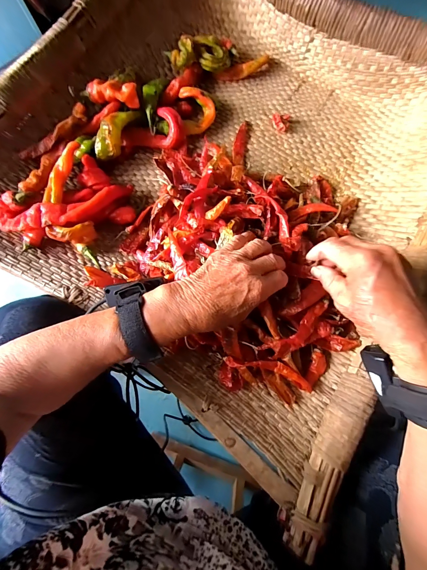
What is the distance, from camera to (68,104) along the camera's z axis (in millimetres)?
406

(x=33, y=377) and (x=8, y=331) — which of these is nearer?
(x=33, y=377)

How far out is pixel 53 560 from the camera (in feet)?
0.646

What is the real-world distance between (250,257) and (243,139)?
10.24 inches

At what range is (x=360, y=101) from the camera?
0.479 m

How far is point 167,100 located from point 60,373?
42.9 centimetres

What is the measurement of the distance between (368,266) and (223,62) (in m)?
0.426

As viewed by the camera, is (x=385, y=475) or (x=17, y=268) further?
(x=17, y=268)

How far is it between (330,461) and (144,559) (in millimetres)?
201

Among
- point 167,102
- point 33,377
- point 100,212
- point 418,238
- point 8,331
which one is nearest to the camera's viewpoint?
point 33,377

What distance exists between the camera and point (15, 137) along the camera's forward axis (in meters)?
0.382

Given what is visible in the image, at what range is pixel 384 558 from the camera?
0.260 m

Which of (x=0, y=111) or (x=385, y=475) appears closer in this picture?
(x=385, y=475)

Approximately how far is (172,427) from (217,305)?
1.754 ft

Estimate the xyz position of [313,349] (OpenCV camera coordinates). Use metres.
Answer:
(0.128, 0.082, 0.344)

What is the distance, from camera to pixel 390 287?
0.751ft

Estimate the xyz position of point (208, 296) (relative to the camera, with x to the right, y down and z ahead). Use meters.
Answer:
(-0.005, 0.012, 0.262)

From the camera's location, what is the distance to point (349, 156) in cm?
45.1

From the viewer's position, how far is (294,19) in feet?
1.398

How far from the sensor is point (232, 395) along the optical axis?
1.130 feet

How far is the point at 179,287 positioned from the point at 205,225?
0.105 metres

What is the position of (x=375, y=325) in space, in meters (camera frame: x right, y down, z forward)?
(0.141, 0.035, 0.235)

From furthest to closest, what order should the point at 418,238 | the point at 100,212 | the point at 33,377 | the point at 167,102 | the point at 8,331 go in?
the point at 167,102
the point at 100,212
the point at 418,238
the point at 8,331
the point at 33,377
